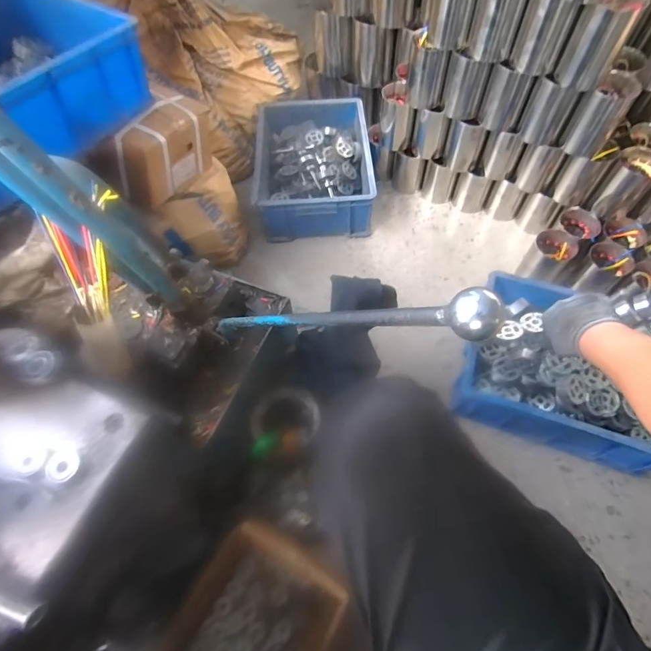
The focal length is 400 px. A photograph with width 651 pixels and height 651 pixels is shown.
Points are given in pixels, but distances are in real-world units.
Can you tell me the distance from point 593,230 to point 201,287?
2.877ft

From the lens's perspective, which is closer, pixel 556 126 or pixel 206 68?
pixel 556 126

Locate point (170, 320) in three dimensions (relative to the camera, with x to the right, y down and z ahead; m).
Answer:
(-0.217, -0.008, 0.568)

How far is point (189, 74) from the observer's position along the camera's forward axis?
1.086 m

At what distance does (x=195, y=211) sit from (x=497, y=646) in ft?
2.948

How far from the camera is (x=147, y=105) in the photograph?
777 mm

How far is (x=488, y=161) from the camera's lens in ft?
3.133

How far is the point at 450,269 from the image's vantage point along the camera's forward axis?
1.003m

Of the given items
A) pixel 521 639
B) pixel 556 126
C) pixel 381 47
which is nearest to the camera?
pixel 521 639

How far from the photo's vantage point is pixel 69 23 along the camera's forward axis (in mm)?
707

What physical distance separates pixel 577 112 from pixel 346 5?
0.627 m

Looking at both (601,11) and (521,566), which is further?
(601,11)

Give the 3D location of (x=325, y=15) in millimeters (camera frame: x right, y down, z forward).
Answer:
(0, -803, 1029)

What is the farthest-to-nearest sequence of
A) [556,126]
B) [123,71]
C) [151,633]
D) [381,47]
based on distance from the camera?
[381,47], [556,126], [123,71], [151,633]

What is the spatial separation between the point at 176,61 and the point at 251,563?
1230 mm

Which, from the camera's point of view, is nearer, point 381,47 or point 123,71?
point 123,71

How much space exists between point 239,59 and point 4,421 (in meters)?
1.058

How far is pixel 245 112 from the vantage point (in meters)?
1.168

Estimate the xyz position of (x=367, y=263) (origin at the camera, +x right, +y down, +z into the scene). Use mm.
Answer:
(110, -161, 1023)

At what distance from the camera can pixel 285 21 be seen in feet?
5.230

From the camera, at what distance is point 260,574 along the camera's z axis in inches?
27.19

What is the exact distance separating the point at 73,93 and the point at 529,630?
0.898 m

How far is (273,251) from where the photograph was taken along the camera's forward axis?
1.062m
